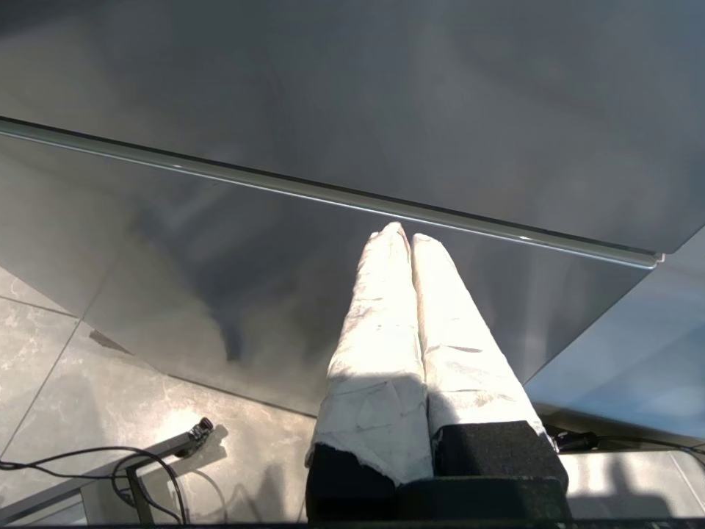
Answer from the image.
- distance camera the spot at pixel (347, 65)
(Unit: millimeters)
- ~173 millimeters
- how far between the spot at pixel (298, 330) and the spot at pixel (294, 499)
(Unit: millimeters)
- ~534 millimeters
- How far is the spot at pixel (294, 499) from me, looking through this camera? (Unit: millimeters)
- ~841 millimeters
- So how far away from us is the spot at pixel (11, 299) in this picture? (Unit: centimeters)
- ~103.7 centimeters
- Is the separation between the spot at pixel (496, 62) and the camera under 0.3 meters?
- yep
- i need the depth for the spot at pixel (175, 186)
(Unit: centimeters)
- ~27.0 centimeters
